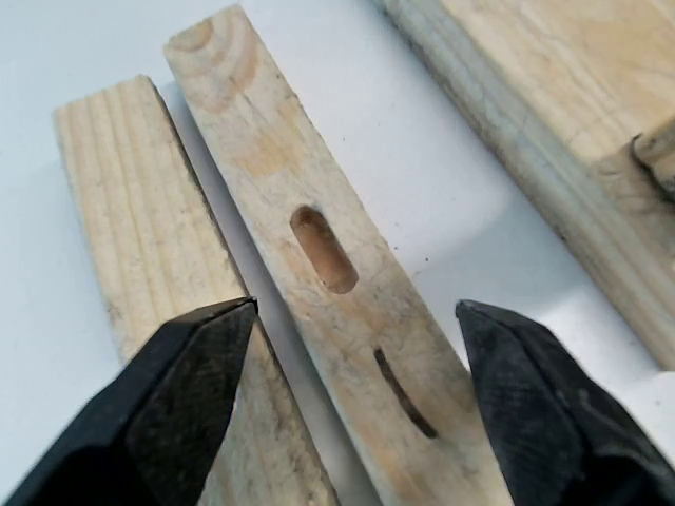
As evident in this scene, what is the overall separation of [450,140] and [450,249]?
0.158 ft

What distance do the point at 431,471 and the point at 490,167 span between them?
0.364ft

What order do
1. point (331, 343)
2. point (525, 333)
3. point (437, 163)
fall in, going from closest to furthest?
1. point (525, 333)
2. point (331, 343)
3. point (437, 163)

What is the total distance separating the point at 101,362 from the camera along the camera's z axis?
12.3 cm

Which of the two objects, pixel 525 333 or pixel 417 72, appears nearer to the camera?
pixel 525 333

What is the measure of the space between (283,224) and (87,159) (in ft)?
0.276

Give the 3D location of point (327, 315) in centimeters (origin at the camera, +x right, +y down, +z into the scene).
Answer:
(-0.6, 1.2, 9.7)

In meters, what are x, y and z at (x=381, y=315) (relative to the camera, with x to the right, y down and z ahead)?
(0.010, 0.012, 0.096)

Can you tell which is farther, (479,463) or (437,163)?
(437,163)

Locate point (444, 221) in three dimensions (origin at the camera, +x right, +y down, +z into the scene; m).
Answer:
(0.038, -0.021, 0.123)

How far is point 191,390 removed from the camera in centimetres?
6.5

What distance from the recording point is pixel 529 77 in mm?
105

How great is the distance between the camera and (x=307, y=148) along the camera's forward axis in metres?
0.114

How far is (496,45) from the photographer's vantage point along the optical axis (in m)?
0.110

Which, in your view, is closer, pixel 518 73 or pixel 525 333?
pixel 525 333

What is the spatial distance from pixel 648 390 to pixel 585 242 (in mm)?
52

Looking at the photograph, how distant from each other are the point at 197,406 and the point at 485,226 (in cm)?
11.0

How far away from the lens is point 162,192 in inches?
4.63

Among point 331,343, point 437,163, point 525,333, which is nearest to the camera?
point 525,333

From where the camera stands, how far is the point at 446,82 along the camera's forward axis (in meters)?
0.135

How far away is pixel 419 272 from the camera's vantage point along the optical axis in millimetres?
119

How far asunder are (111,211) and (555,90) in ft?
0.516

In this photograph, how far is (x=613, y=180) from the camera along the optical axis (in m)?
0.093
